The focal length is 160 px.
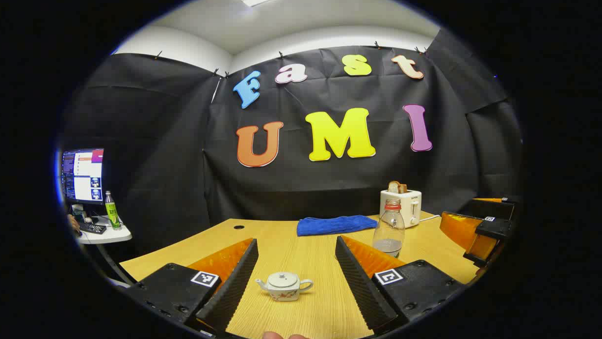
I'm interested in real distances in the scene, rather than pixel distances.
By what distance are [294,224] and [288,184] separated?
0.776 feet

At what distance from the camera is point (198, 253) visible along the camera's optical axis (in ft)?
1.150

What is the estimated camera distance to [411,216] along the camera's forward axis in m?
0.454

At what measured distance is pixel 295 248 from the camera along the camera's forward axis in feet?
1.501

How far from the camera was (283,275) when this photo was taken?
0.214 metres

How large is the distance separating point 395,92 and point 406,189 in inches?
25.81

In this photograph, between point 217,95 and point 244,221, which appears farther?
point 217,95

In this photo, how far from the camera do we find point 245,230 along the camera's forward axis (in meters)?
0.641

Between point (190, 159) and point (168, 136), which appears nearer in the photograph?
point (168, 136)

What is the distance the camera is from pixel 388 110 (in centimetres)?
71.9

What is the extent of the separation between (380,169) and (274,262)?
0.657 metres

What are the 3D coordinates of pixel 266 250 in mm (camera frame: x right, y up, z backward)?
(-113, -299, -439)

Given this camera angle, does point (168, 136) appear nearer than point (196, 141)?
Yes

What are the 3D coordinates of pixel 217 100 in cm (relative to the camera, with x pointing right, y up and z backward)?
(-63.6, 61.3, -97.9)

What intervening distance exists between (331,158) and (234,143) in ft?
1.993

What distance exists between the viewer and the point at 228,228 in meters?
0.637

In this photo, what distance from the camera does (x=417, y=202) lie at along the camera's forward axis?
44.9 centimetres

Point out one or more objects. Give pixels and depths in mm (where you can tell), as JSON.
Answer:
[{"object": "green bottle", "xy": [112, 211]}, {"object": "folded blue cloth", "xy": [335, 224], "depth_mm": 619}, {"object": "small white teapot", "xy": [284, 286], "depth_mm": 185}, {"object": "clear water bottle", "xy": [389, 231]}, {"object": "monitor", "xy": [83, 175]}, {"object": "white toaster", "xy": [405, 206], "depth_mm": 464}]
